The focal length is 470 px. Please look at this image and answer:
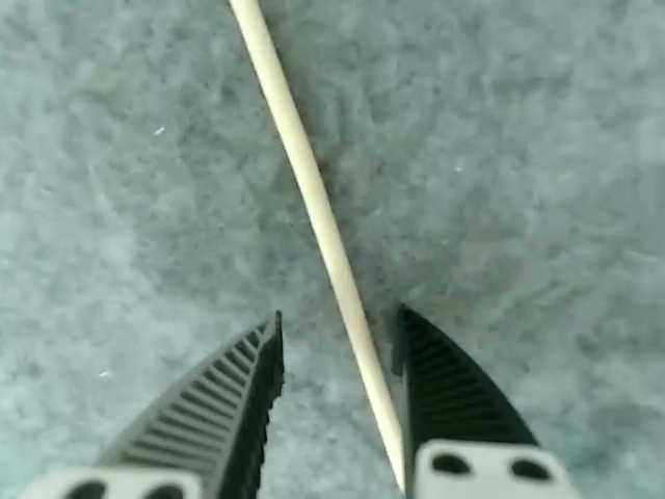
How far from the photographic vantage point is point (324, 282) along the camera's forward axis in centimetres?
12.6

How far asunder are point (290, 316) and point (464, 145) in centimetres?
6.4

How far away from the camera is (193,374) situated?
0.098 m

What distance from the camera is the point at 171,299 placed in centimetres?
13.1

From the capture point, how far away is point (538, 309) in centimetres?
12.3

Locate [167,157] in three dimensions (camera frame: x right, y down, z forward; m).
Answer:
(-0.038, -0.021, 0.117)

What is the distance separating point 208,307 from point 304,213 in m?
0.039

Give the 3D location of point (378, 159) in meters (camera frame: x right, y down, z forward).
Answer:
(0.013, -0.020, 0.113)

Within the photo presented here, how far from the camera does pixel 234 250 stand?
12.5 cm

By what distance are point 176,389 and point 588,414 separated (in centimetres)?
11.3

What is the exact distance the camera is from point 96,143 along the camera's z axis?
4.61 inches

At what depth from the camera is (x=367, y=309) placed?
127 mm

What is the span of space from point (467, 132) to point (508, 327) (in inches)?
2.10

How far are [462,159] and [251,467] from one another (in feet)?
0.265

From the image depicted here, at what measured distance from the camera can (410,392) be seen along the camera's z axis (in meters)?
0.093

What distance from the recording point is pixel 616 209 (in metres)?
0.112

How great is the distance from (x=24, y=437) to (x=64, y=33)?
124 millimetres

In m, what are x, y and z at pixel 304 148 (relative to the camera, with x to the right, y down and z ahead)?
(-0.004, -0.022, 0.111)
